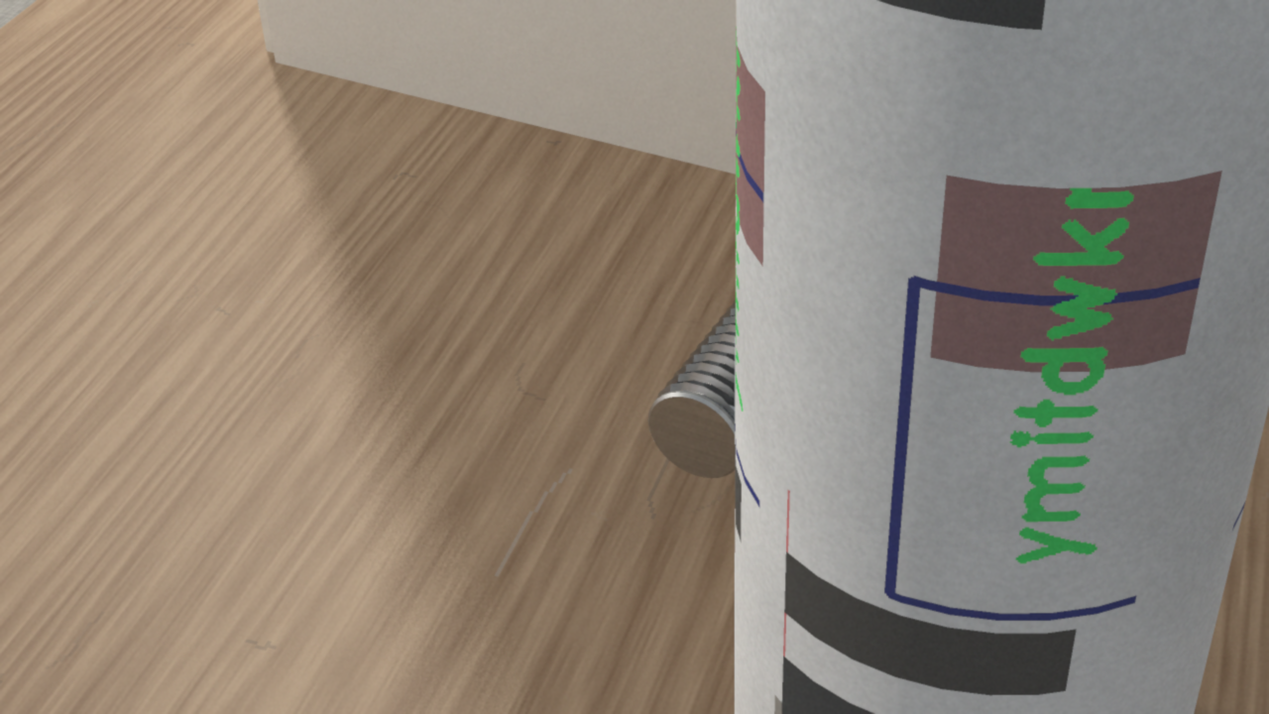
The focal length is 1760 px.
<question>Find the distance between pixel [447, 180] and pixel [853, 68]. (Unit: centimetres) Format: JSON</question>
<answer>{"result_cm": 21.8}</answer>
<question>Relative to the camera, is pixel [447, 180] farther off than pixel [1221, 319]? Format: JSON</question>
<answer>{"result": true}</answer>
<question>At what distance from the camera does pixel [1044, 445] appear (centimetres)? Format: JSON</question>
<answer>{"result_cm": 15.2}</answer>
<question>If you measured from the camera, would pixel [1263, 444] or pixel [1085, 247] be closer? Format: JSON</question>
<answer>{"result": "pixel [1085, 247]"}</answer>
